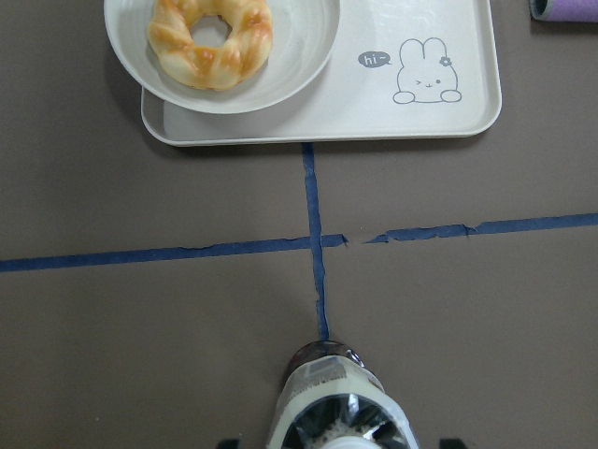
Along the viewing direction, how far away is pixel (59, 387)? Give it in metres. Looks like 0.345 m.
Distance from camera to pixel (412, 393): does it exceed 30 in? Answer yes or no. No
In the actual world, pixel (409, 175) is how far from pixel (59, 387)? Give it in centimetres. It comes to 33.7 cm.
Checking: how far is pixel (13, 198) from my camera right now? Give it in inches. Pixel (13, 198) sits about 14.7 in away.
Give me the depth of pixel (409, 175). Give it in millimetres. Somewhere near 373 mm.
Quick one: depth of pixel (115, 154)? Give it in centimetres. It's about 37.9 cm away.
